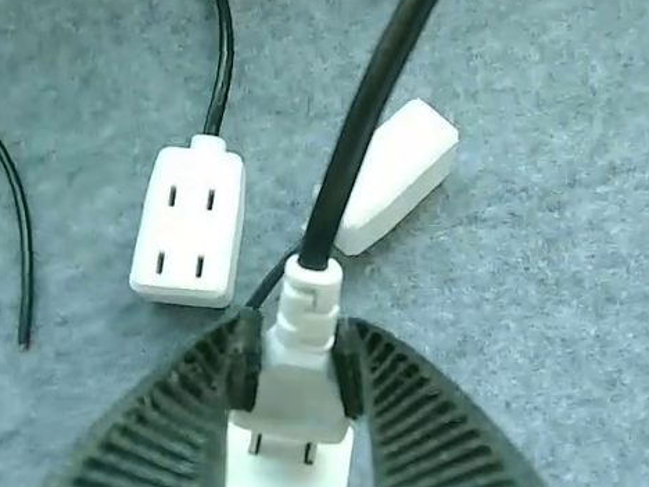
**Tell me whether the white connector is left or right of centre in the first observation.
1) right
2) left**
2

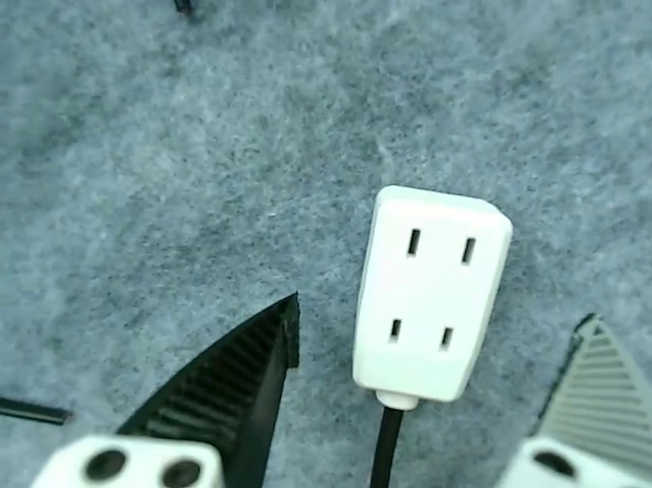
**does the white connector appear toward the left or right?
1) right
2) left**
1

